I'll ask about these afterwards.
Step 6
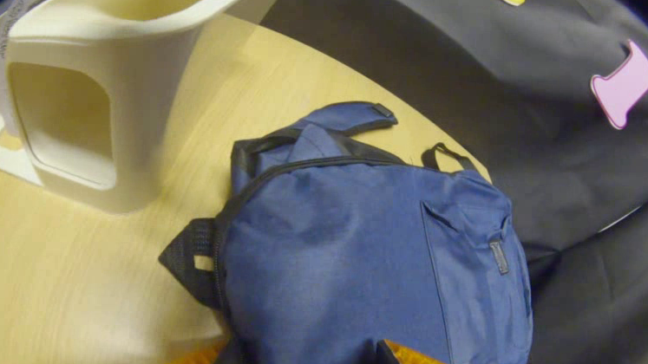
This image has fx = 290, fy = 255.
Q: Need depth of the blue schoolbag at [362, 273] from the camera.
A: Close to 17.1 centimetres.
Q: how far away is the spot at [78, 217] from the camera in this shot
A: That's 14.1 centimetres.
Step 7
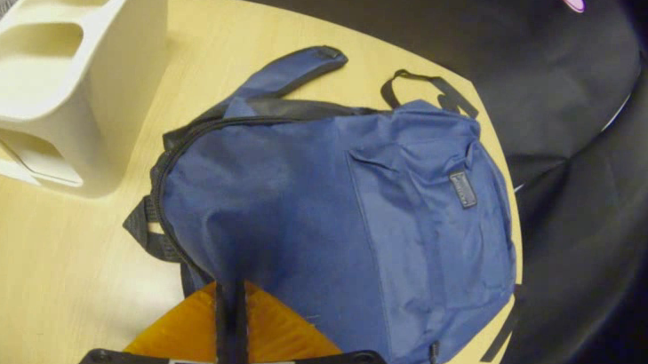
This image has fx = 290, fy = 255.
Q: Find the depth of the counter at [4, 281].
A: 12.9 centimetres or so.
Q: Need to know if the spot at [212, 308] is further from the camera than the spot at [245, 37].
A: No
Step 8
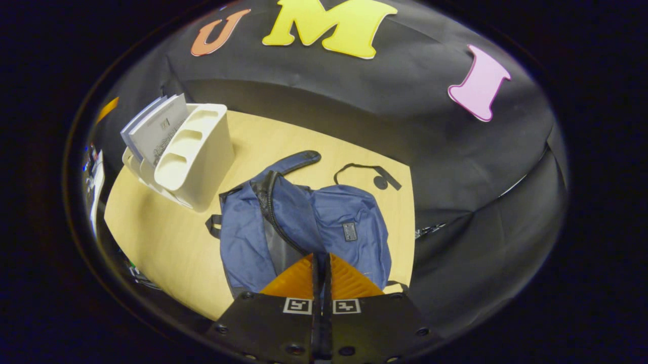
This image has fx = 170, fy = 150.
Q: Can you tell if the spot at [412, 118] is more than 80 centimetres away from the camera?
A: No
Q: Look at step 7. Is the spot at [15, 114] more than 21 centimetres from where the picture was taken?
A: No
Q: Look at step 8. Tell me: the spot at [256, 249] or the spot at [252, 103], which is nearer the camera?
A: The spot at [256, 249], I think.
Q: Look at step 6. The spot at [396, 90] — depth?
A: Maybe 57.7 centimetres.
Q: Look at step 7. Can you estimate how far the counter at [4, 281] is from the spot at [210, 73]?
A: Straight line: 37.0 centimetres.
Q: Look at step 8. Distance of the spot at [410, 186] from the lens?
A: 55.3 centimetres, roughly.
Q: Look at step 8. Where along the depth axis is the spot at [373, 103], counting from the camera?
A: It's 40.3 centimetres away.
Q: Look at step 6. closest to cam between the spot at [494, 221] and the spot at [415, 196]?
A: The spot at [415, 196], I think.
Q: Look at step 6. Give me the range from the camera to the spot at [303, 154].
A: 21.3 centimetres or so.
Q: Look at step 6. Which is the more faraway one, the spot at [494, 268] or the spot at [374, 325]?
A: The spot at [494, 268] sits farther back.
